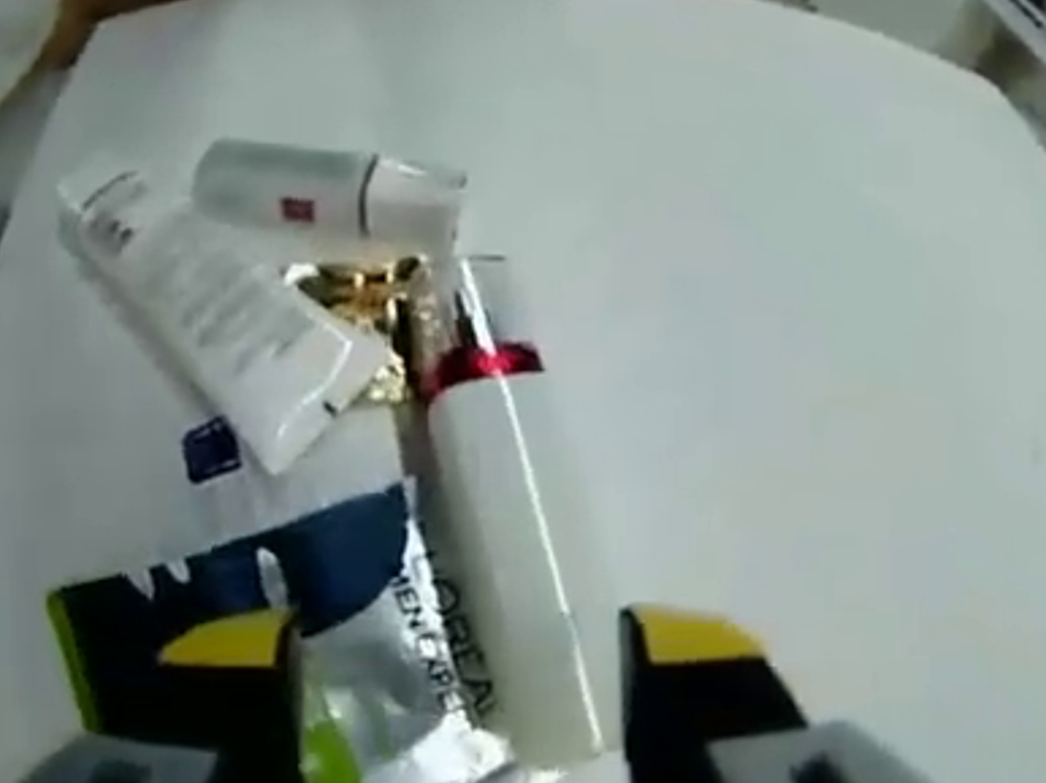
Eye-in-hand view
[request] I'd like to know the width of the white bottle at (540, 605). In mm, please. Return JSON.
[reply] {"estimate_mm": 39}
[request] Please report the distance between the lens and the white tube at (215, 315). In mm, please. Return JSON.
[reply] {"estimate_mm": 193}
